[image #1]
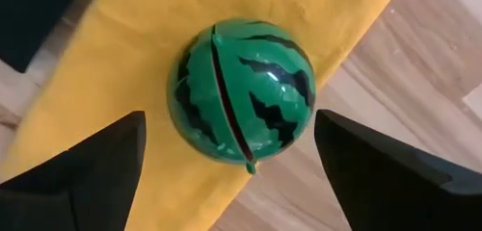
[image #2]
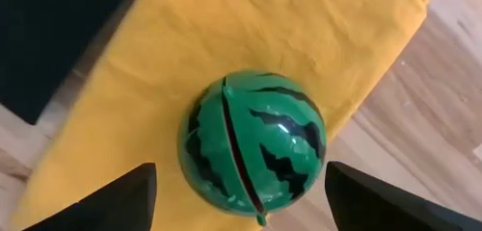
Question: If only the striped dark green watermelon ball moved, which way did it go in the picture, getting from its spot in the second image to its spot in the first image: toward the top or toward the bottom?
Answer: toward the top

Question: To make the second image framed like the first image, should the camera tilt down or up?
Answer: down

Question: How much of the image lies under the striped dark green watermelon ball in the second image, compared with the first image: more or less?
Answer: less

